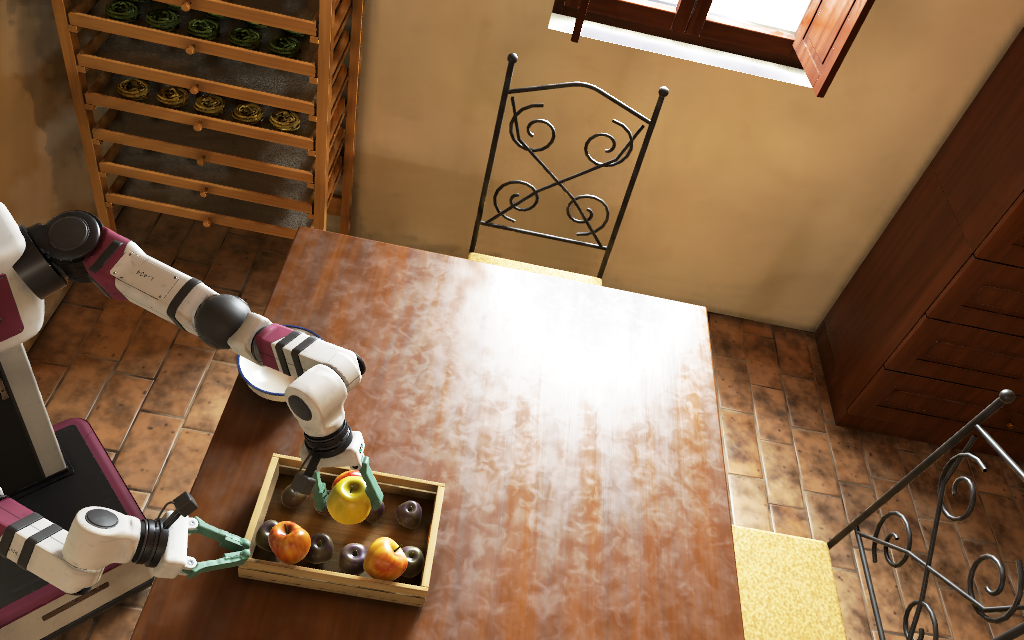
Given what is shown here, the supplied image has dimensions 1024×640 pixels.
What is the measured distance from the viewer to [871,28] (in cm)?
228.0

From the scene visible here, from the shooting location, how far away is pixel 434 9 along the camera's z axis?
7.689ft

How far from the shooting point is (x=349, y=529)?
4.614ft

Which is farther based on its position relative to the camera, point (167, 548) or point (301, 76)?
point (301, 76)

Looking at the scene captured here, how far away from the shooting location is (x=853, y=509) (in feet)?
8.540

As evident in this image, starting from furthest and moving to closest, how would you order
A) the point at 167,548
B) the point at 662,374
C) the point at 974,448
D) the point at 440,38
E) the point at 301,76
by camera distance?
1. the point at 974,448
2. the point at 440,38
3. the point at 301,76
4. the point at 662,374
5. the point at 167,548

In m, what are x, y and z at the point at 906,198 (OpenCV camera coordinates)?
(1.269, -0.391, 2.661)

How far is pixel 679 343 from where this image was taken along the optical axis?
1.878 m

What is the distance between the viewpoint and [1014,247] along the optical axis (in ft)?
7.273

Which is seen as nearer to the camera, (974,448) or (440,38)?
(440,38)

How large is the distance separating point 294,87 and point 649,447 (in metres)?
1.315

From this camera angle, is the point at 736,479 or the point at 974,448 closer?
the point at 736,479

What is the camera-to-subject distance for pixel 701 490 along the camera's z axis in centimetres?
161.3

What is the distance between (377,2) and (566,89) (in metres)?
0.601

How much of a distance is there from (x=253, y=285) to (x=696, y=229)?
59.33 inches

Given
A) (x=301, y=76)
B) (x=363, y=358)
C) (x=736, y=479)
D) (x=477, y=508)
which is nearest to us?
(x=477, y=508)

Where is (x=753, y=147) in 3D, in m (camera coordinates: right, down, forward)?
(0.753, -0.538, 2.581)

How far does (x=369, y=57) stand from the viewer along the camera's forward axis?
8.095ft

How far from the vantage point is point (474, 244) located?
2363mm

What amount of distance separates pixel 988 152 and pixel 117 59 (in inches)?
91.88

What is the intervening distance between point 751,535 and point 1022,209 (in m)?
1.113

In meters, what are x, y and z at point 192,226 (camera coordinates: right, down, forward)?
(-1.116, -0.327, 2.890)

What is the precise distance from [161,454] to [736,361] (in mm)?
1903
